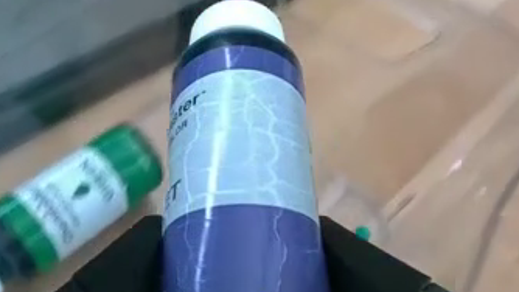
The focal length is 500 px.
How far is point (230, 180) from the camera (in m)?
0.09
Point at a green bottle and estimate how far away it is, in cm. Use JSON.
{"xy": [45, 216], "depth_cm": 20.9}
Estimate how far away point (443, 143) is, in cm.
29.8
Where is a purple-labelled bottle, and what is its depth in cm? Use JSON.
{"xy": [240, 204], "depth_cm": 8.8}
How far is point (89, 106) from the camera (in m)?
0.28
